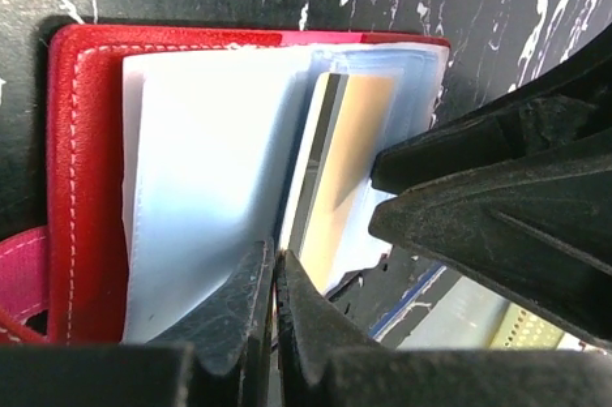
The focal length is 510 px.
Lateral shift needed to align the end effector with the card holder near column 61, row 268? Roughly 4.5 cm to the left for the card holder near column 61, row 268.
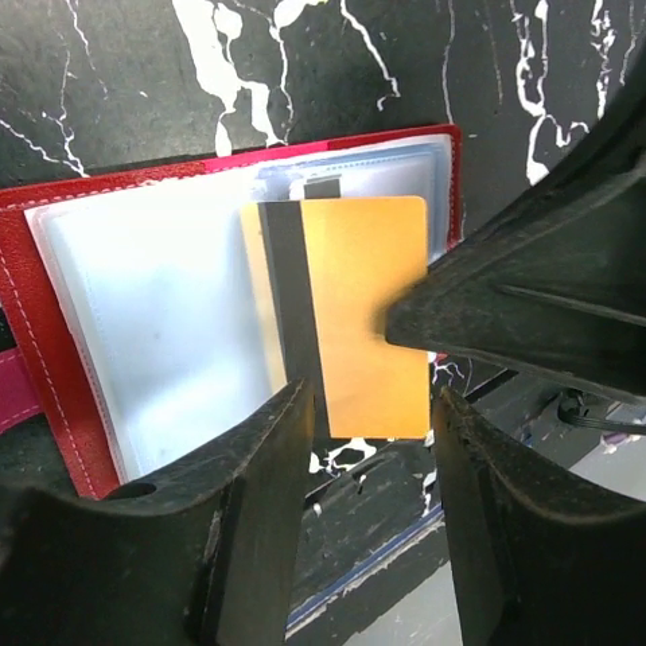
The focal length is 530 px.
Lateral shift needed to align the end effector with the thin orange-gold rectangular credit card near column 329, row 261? Roughly 1.3 cm to the left for the thin orange-gold rectangular credit card near column 329, row 261.
